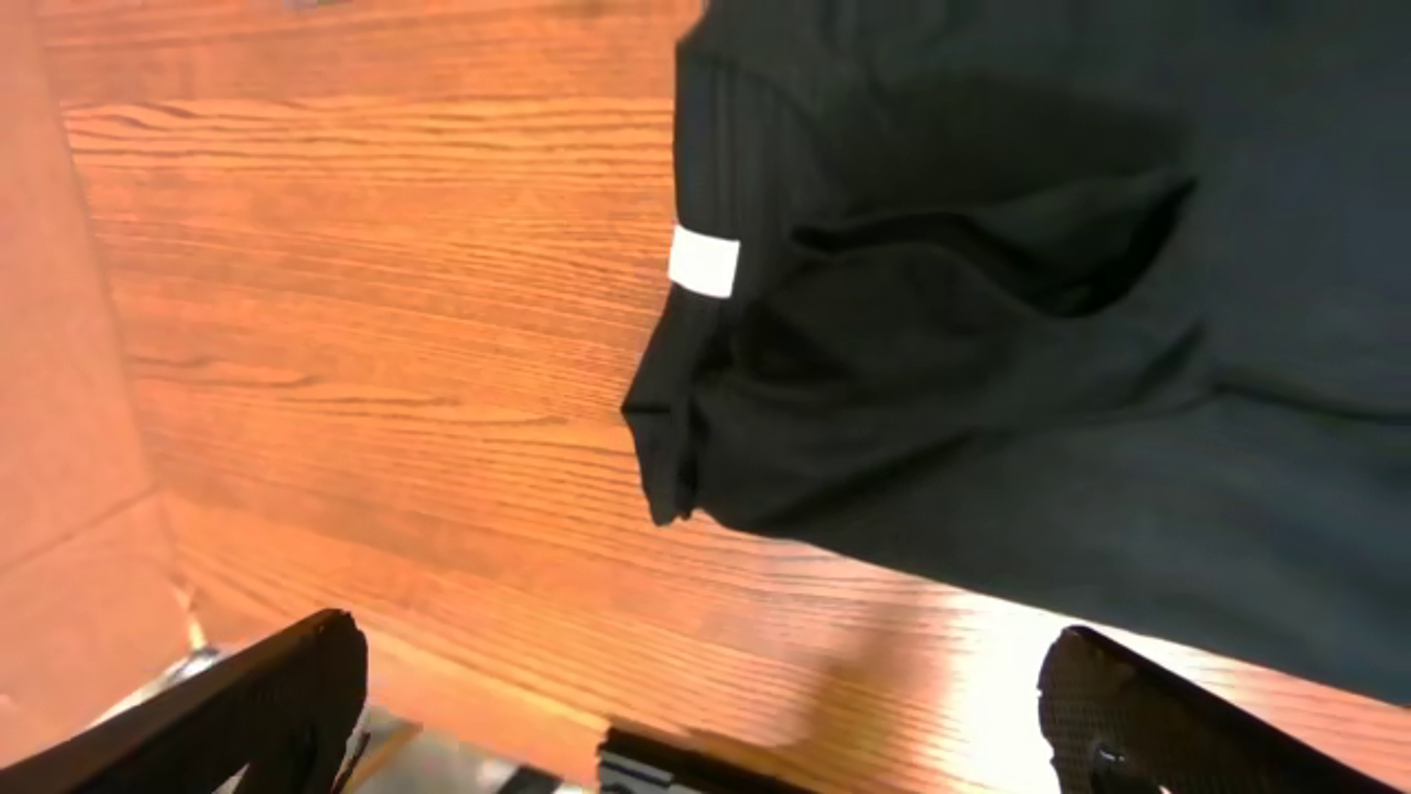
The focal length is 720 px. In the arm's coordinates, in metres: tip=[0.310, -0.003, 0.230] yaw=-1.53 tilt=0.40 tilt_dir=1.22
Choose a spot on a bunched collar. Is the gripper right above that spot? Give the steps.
Bunched collar: pixel (728, 420)
Spot straight below the gripper: (910, 321)
Offset right in the image: about -0.076 m
Offset up in the image: about -0.049 m
Image right, in the arm's axes = (cos(yaw), sin(yaw)) = (cos(-1.53), sin(-1.53)) = (0.041, -0.999)
Image up, in the arm's axes = (-sin(yaw), cos(yaw)) = (0.999, 0.041)
Move = offset right * image right + offset up * image up = -0.076 * (0.041, -0.999) + (-0.049) * (0.999, 0.041) = (-0.052, 0.074) m
Goal = tip + move = (0.310, -0.003) + (-0.052, 0.074) = (0.258, 0.071) m
Length of the move = sqrt((-0.052)^2 + 0.074^2) = 0.090 m
Lined up (within 0.02 m)? 0.090 >= 0.02, so no
